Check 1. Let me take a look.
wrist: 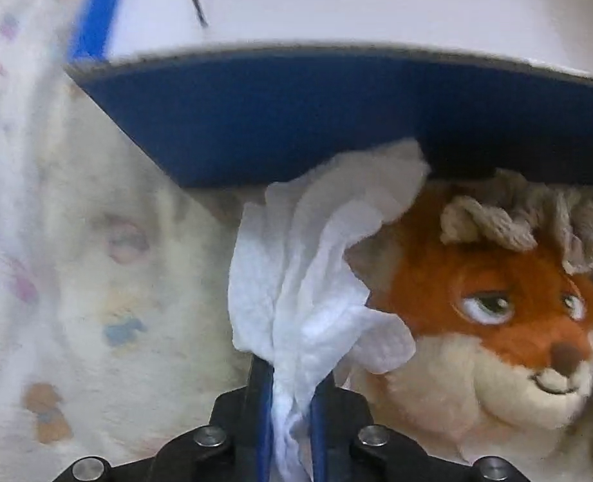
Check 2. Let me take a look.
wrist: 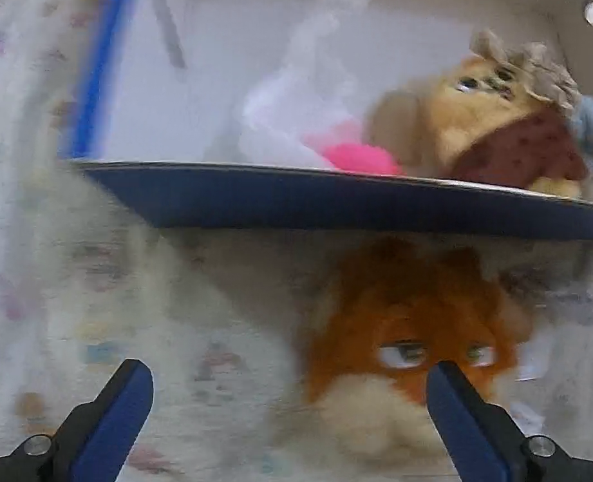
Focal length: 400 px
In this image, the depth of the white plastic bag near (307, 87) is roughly 22.1cm.
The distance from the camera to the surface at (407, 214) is 17.1cm.
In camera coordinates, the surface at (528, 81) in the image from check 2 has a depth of 19.5cm.
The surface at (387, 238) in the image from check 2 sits 22.1cm from the camera.
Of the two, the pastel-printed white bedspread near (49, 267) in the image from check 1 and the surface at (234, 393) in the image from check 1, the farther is the pastel-printed white bedspread near (49, 267) in the image from check 1.
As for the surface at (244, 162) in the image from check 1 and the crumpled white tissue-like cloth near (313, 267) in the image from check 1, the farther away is the surface at (244, 162) in the image from check 1.
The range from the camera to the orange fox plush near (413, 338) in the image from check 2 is 16.5cm.
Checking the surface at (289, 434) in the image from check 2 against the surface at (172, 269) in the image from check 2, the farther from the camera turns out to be the surface at (172, 269) in the image from check 2.
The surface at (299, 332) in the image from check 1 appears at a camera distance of 10.9cm.
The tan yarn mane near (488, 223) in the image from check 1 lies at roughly 13.0cm from the camera.
